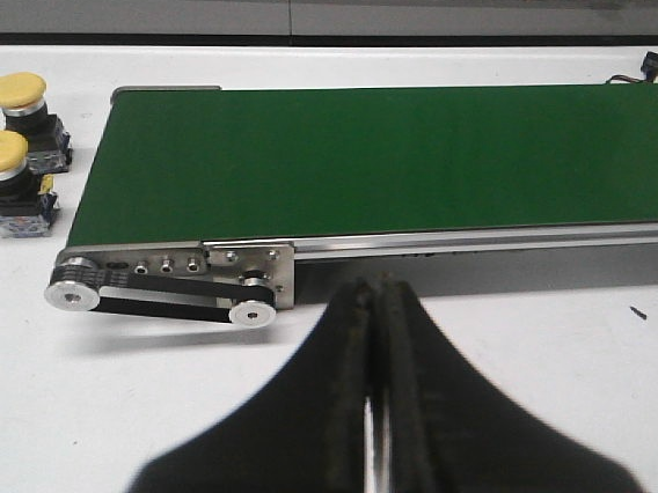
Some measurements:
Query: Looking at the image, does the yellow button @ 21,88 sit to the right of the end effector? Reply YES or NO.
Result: NO.
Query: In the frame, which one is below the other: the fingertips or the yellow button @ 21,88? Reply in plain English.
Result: The fingertips appear below the yellow button @ 21,88 in the frame.
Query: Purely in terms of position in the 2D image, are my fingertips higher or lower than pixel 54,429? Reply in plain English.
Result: In the 2D image, the fingertips appear higher than pixel 54,429.
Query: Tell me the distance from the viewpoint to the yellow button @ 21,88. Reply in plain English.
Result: Roughly 42 cm.
